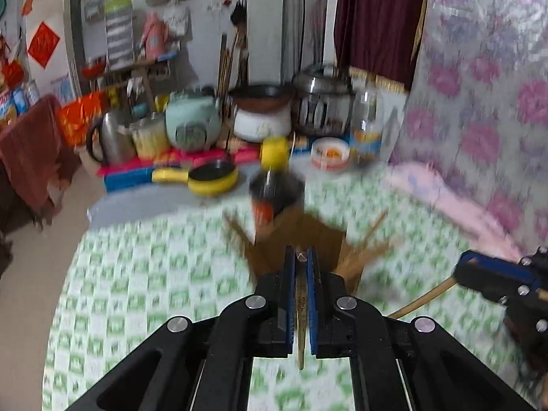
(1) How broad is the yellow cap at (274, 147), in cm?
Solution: 3.5 centimeters
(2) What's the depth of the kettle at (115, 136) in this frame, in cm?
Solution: 76.1 centimeters
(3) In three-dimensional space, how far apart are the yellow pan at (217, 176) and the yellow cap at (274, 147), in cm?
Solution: 43.8 centimeters
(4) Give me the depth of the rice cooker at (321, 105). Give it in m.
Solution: 0.892 meters
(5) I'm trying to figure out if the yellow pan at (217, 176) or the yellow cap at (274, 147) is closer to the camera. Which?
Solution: the yellow cap
